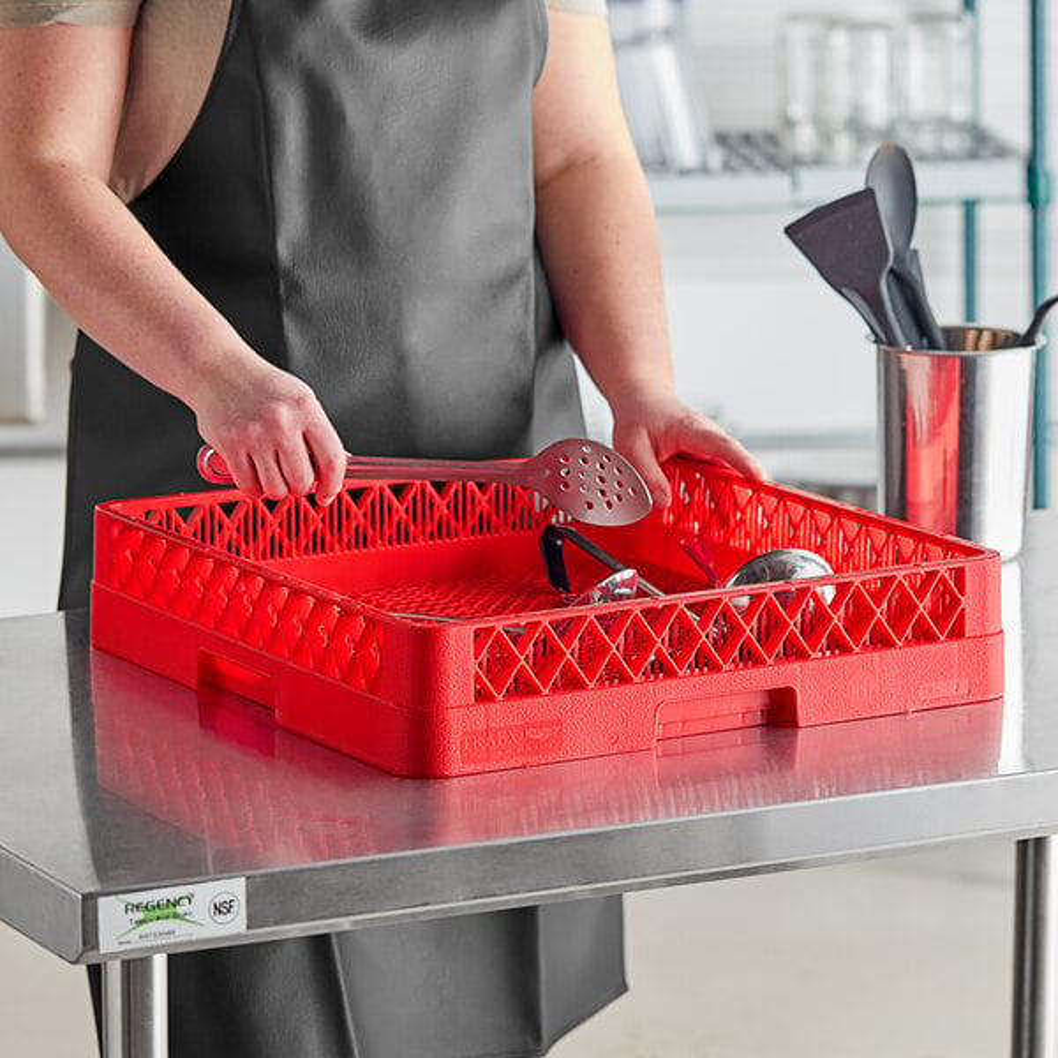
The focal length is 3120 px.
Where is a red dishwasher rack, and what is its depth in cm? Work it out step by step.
Pixel: (515, 635)
Edges: (92, 607), (995, 628)
Size in pixels = √((995 − 92)² + (628 − 607)²) = 903 px
True size ≈ 64.7 cm
Depth = focal length × true size / size in pixels = 3120 × 64.7 / 903 = 223.5 cm
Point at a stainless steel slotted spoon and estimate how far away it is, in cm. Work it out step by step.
Pixel: (543, 473)
Edges: (198, 459), (646, 487)
Size in pixels = √((646 − 198)² + (487 − 459)²) = 449 px
True size ≈ 35.9 cm
Depth = focal length × true size / size in pixels = 3120 × 35.9 / 449 = 249.5 cm
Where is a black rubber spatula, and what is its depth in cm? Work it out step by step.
Pixel: (852, 256)
Edges: (827, 203), (898, 346)
Size in pixels = √((898 − 827)² + (346 − 203)²) = 160 px
True size ≈ 13.9 cm
Depth = focal length × true size / size in pixels = 3120 × 13.9 / 160 = 271.1 cm
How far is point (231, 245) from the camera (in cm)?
272.3
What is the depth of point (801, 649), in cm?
220.3
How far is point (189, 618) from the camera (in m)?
2.314
